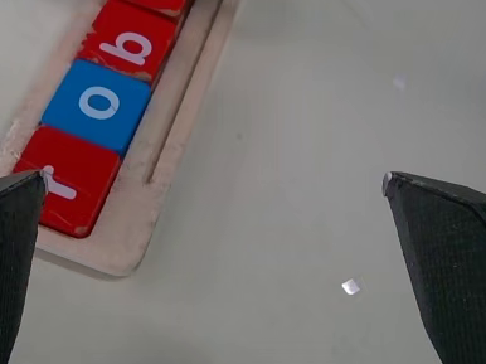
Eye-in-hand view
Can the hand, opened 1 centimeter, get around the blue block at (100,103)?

No.

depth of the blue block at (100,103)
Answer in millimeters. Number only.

179

